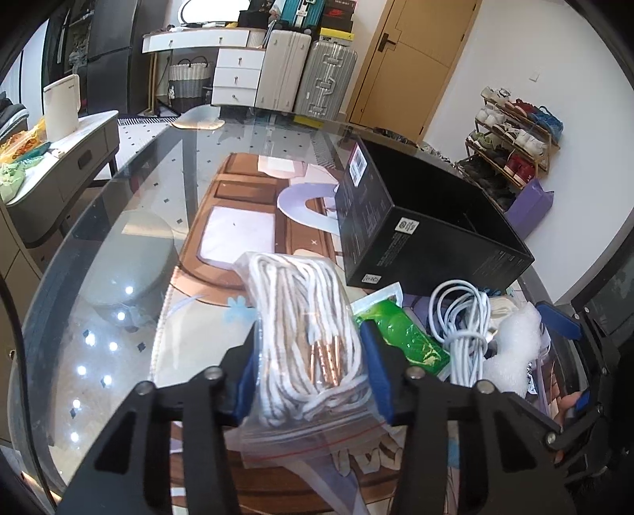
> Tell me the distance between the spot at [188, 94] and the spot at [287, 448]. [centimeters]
Just about 215.2 centimeters.
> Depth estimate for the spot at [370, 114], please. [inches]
It's 83.3 inches away.
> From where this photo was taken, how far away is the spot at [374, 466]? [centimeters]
Roughly 9.8 centimeters from the viewpoint.
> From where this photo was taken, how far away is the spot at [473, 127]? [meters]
The spot at [473, 127] sits about 1.623 meters away.
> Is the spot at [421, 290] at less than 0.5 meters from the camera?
yes
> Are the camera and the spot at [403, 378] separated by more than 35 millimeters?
yes
